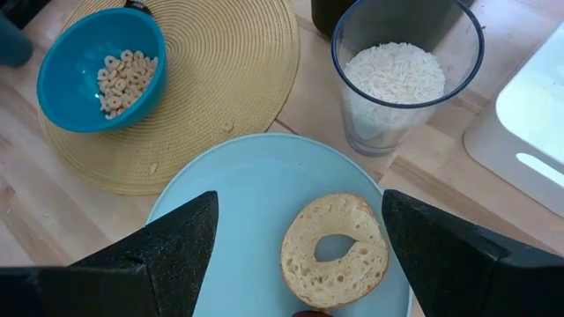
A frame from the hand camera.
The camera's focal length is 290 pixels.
Estimate how far the round bread at 335,251 sits to the left or right of the gripper tips.
a: right: 4 cm
b: left: 4 cm

a: right: 4 cm

gripper cam: up or down to line up with the round bread at 335,251?
a: up
b: down

b: down

How far ahead of the fingertips, along the approach axis, is the round bread at 335,251?
a: 27 cm
b: 13 cm

b: 13 cm

